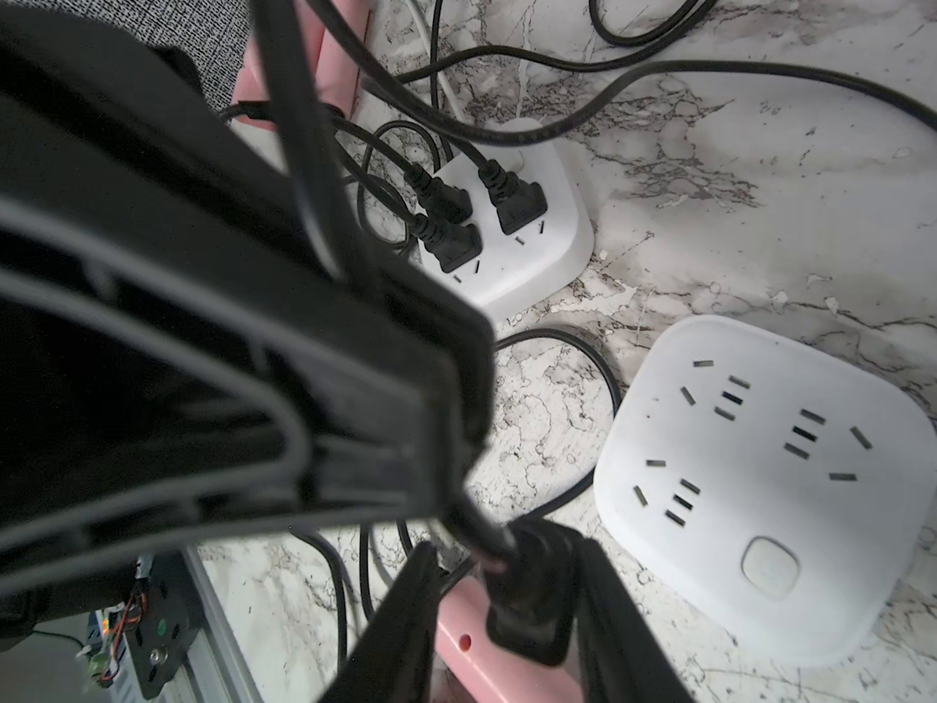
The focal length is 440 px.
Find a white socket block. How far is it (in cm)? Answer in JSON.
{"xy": [767, 476], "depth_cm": 16.0}
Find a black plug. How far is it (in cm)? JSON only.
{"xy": [517, 196], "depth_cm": 22.2}
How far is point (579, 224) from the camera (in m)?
0.227
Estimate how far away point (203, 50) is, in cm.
52.9
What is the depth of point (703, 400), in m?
0.176
